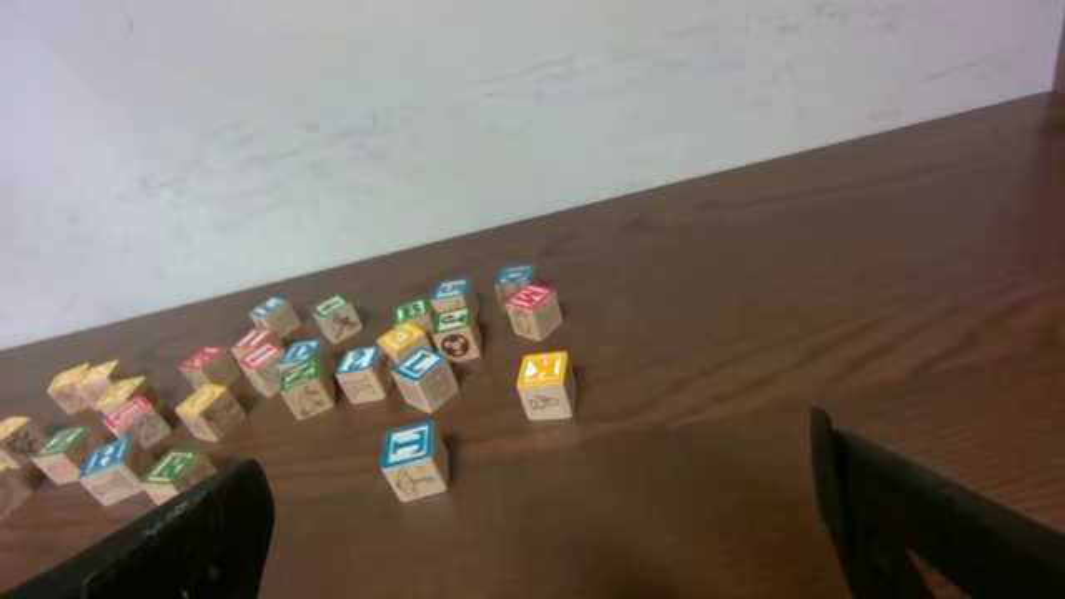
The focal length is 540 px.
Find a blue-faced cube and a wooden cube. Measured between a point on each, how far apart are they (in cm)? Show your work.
Blue-faced cube: at (426, 383), depth ≈ 36.9 cm
Wooden cube: at (416, 451), depth ≈ 30.7 cm
Difference across the image ≈ 3.0 cm
Depth difference = 36.9 - 30.7 = 6.2 cm
Distance = sqrt(difference across the image^2 + depth difference^2) = sqrt(3.0^2 + 6.2^2) = 6.9 cm
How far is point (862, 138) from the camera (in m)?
0.578
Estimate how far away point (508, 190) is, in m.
0.602
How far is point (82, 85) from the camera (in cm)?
53.6
